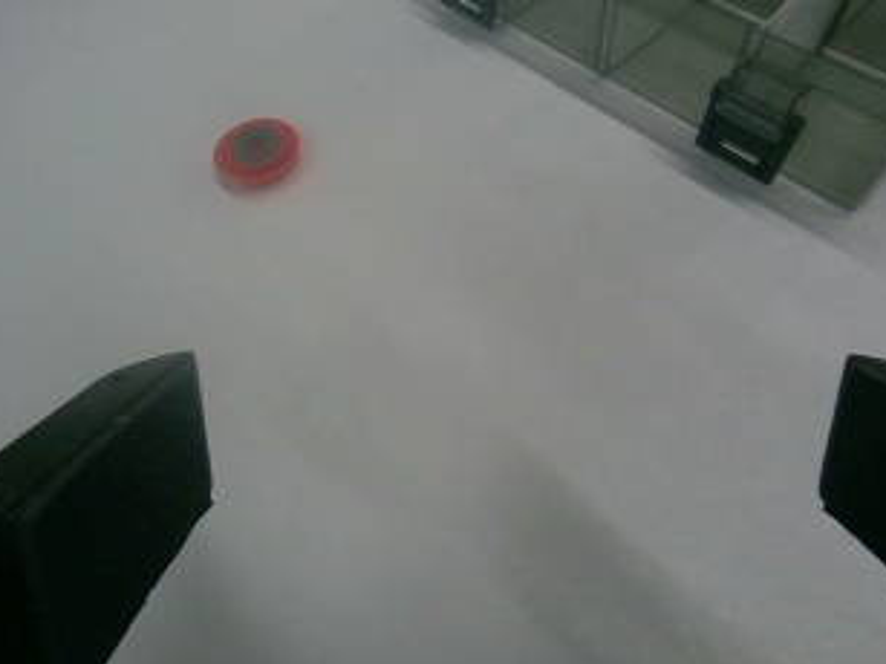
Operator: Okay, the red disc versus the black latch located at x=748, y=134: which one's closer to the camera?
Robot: That would be the black latch.
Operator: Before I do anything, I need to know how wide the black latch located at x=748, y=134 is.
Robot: I'd say 2.6cm.
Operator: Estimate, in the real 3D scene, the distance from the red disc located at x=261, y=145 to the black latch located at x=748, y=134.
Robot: That's roughly 15.5cm.
